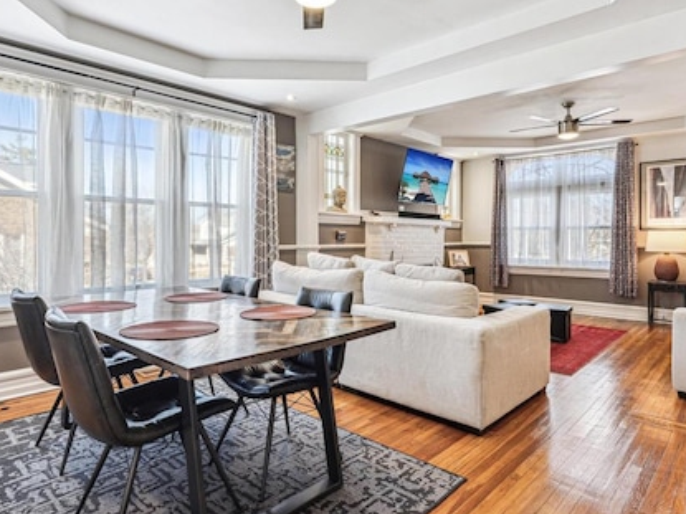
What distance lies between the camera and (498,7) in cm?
299

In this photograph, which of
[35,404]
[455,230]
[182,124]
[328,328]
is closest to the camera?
[328,328]

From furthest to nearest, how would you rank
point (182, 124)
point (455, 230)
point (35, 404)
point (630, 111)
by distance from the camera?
point (455, 230)
point (630, 111)
point (182, 124)
point (35, 404)

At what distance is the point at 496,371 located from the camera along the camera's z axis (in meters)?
2.72

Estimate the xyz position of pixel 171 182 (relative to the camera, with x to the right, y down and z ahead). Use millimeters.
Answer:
(-1591, -698, 4143)

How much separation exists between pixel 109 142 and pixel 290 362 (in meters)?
2.58

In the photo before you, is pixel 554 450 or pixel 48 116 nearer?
pixel 554 450

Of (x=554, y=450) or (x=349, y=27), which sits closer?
(x=554, y=450)

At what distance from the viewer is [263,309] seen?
95.0 inches

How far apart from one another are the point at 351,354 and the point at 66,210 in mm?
2455

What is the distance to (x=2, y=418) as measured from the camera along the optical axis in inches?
116

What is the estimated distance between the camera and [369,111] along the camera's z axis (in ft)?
14.9

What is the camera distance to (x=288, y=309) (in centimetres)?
237

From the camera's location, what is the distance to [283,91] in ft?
14.3

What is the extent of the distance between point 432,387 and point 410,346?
28 cm

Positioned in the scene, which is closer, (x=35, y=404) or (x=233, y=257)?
(x=35, y=404)

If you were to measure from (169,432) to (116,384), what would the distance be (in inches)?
75.1

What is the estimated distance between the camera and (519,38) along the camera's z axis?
3.16m

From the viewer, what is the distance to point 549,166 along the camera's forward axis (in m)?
6.91

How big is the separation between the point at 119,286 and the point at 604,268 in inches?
245

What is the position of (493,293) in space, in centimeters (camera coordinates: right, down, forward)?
(255, 60, 765)

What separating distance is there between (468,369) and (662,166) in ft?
17.0

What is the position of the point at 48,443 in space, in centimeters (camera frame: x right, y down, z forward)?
(-164, 103, 259)
